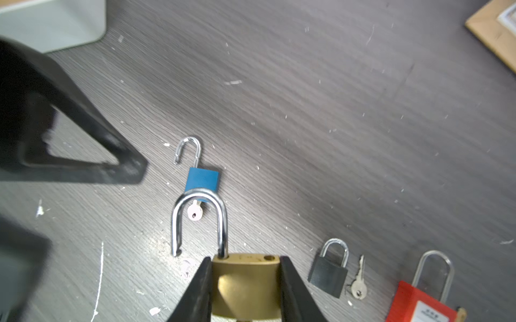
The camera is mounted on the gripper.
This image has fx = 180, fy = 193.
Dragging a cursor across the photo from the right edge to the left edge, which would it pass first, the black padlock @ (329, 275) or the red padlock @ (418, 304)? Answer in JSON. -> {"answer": "the red padlock"}
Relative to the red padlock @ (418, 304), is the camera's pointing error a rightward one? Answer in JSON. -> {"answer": "no"}
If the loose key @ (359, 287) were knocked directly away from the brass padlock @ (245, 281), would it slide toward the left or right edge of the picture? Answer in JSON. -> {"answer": "right"}
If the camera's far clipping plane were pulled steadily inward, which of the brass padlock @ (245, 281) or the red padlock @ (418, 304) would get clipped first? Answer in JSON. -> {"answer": "the red padlock"}
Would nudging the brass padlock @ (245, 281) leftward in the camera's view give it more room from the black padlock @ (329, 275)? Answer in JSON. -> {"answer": "yes"}
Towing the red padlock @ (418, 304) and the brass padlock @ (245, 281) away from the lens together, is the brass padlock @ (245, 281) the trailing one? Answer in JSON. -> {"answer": "yes"}
